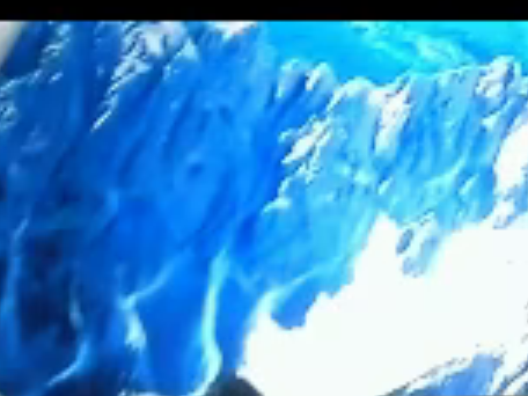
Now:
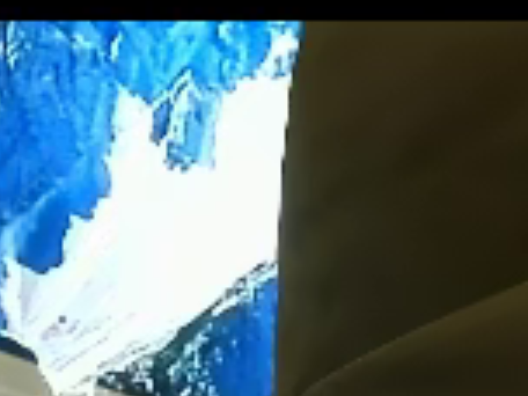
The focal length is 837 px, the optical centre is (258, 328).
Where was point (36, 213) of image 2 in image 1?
[293, 286]
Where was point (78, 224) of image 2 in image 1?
[321, 300]
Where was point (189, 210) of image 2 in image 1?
[411, 305]
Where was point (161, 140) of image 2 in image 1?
[401, 254]
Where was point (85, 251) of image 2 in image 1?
[321, 321]
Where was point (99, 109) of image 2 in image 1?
[361, 224]
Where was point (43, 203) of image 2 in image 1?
[301, 280]
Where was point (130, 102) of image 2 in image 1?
[385, 223]
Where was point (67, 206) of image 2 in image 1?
[318, 286]
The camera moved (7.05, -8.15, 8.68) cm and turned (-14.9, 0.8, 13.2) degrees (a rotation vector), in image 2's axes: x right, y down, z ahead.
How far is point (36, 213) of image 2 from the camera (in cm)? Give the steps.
Same point in image 1: (293, 286)
Lens distortion: small
Corrected for the turn = (293, 286) rotated by (14.9, -0.8, -13.2) degrees = (246, 56)
Disparity in x = 246 − 36 = 210 px
Pixels from centre = 246 − 258 = -12 px
Depth = (focal length × move right − pixels from centre × move ahead) ÷ disparity = (837 × 7.05 − (-12) × 8.68) ÷ 210 = (5900.85 − (-104.16)) ÷ 210 = 6005.01 ÷ 210 = 28.6 cm
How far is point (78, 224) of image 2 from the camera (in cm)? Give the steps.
Same point in image 1: (321, 300)
Lens distortion: small
Corrected for the turn = (321, 300) rotated by (14.9, -0.8, -13.2) degrees = (278, 64)
Disparity in x = 278 − 78 = 200 px
Pixels from centre = 278 − 258 = 20 px
Depth = (focal length × move right − pixels from centre × move ahead) ÷ disparity = (837 × 7.05 − 20 × 8.68) ÷ 200 = (5900.85 − 173.6) ÷ 200 = 5727.25 ÷ 200 = 28.6 cm
